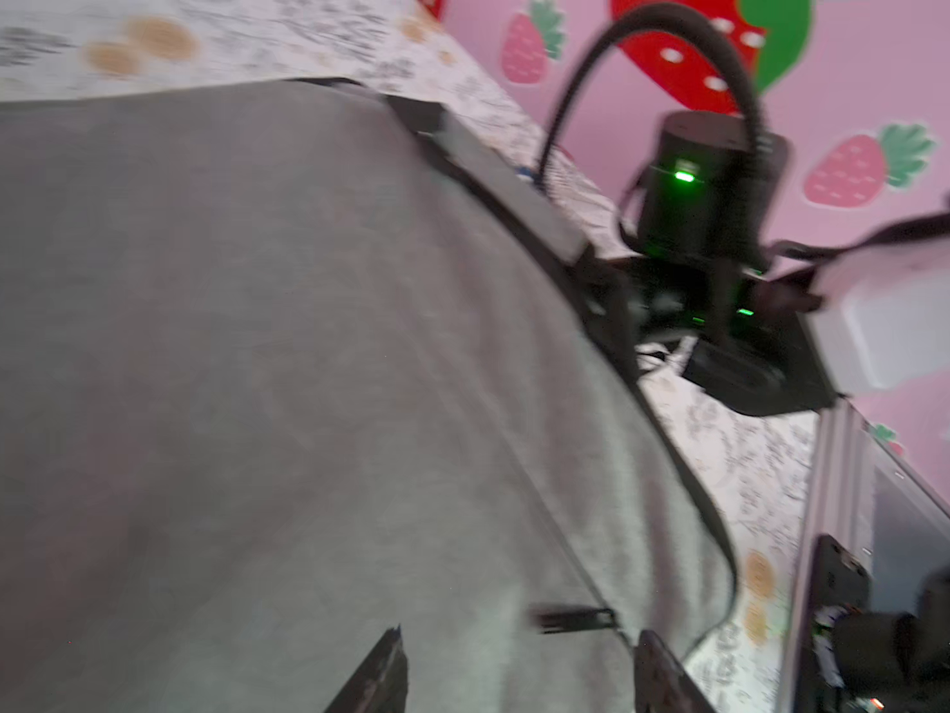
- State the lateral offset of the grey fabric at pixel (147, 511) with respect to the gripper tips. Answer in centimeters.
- About 16.0 centimeters left, I think.
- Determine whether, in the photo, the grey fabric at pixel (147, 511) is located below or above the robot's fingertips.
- In the photo, the grey fabric at pixel (147, 511) is above the robot's fingertips.
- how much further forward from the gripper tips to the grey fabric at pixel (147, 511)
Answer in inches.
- Still 3.1 inches.
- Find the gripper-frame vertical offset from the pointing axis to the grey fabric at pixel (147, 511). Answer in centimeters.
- The gripper should go 3.5 centimeters down.
